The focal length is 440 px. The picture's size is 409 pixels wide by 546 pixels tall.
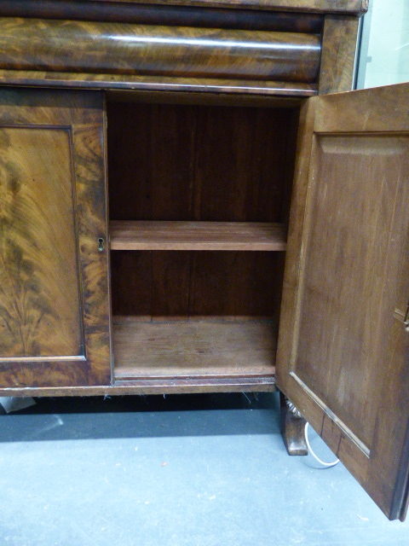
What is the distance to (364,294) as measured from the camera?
739 millimetres

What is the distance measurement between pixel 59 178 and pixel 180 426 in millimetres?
742

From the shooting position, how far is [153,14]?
845mm

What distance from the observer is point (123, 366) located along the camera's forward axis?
112 cm

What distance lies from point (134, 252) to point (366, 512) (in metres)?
0.93

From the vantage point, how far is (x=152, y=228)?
3.96ft

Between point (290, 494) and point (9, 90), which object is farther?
point (290, 494)

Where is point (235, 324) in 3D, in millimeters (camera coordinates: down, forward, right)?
(172, 1459, 104)

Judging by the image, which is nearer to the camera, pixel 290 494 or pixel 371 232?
pixel 371 232

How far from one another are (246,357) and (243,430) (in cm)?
21

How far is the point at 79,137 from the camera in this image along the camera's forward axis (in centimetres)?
89

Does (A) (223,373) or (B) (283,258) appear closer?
(A) (223,373)

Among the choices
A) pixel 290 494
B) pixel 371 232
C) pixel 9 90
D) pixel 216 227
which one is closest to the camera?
pixel 371 232

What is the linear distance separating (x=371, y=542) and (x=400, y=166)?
0.76 m

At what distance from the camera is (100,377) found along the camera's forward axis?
1038 millimetres

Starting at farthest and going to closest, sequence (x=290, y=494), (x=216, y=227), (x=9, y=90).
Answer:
(x=216, y=227) → (x=290, y=494) → (x=9, y=90)

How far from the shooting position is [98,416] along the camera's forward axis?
1.27 meters

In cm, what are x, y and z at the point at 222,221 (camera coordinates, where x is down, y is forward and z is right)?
(-16, 139, 6)

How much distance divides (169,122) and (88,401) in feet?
2.87

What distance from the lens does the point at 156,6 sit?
2.76 ft

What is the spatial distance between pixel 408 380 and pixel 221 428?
70cm

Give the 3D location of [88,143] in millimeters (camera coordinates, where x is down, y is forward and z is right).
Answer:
(-265, 896, -238)

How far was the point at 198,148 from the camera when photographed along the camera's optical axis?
132 cm
